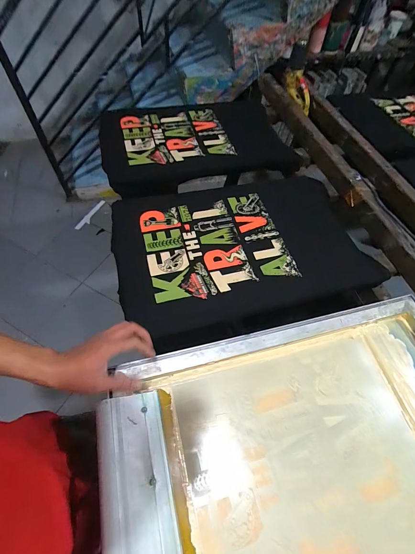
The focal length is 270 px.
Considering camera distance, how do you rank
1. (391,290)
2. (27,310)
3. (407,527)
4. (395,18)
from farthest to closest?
(395,18) > (27,310) > (391,290) > (407,527)

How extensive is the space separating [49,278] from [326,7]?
2.231m

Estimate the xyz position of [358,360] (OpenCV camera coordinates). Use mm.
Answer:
(303, 168, 536)

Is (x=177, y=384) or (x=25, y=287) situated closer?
(x=177, y=384)

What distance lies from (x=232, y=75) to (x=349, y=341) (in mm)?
1712

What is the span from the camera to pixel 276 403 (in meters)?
0.484

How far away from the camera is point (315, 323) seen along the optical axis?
55.2 cm

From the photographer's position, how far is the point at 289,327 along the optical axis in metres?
0.542

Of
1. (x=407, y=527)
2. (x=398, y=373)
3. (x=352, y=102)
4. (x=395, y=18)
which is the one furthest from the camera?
(x=395, y=18)

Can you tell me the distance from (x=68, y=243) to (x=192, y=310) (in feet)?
5.417

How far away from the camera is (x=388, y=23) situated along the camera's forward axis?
1908 millimetres

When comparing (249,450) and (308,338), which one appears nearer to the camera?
(249,450)

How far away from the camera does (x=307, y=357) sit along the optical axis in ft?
1.753

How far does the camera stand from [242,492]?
415mm

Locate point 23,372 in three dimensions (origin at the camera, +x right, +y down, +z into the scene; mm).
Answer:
(-260, 136, 378)

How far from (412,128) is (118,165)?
1104 millimetres

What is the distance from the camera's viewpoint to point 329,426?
46.9 centimetres

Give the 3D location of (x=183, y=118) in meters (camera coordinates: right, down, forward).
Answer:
(-0.086, -0.573, 0.969)

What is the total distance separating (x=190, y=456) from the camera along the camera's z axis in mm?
433

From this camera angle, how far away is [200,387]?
488mm

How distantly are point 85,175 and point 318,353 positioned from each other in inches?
84.06

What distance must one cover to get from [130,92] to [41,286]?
55.70 inches

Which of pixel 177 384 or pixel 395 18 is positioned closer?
pixel 177 384
